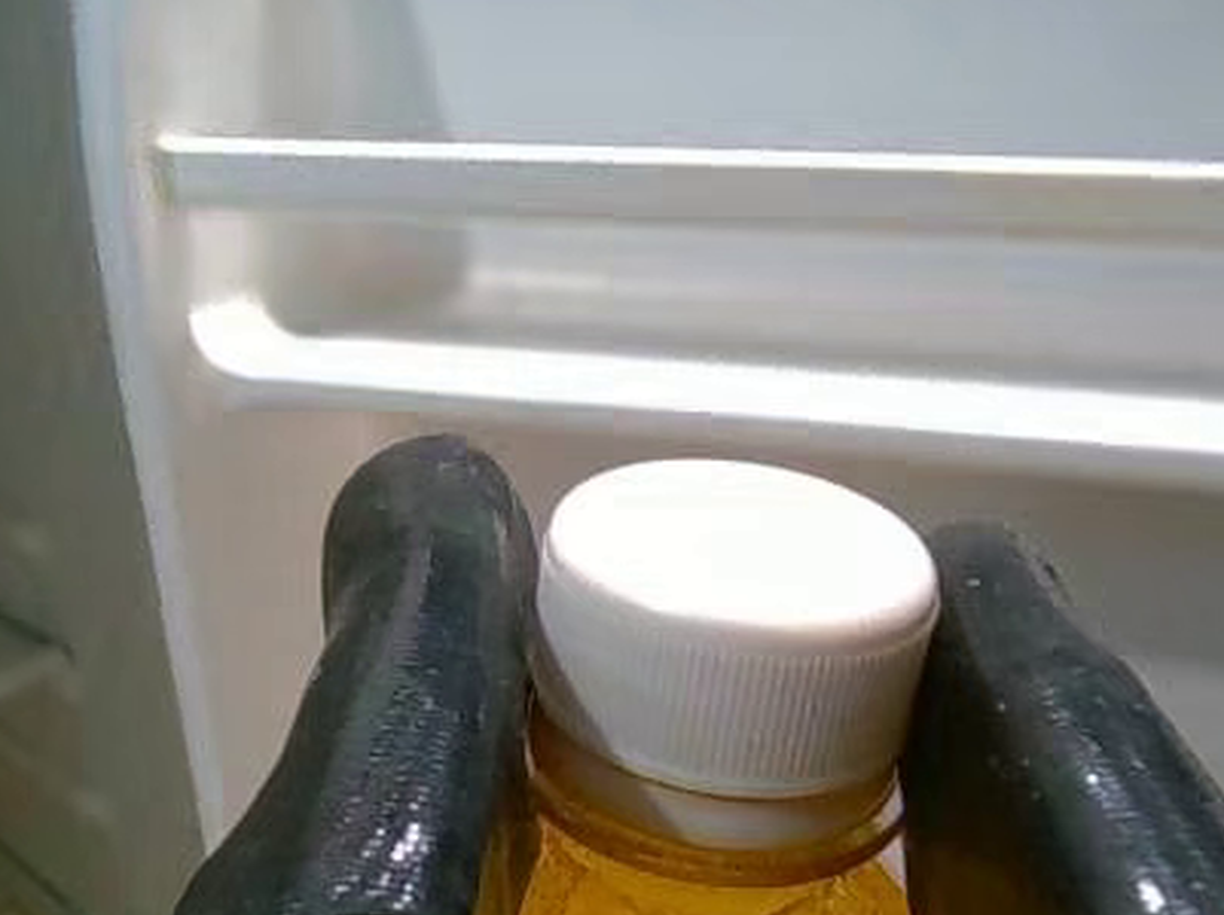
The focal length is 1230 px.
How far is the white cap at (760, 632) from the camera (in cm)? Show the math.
Physical span ≈ 2.5 cm
Edge pixels: (539, 605), (924, 653)
Span in the image = √((924 - 539)² + (653 - 605)²) = 388 px
Depth = focal length × physical span / span in the image = 1230 × 2.5 / 388 = 7.9 cm
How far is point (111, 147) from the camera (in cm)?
25.4
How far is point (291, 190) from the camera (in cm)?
25.5
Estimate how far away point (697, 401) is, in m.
0.229
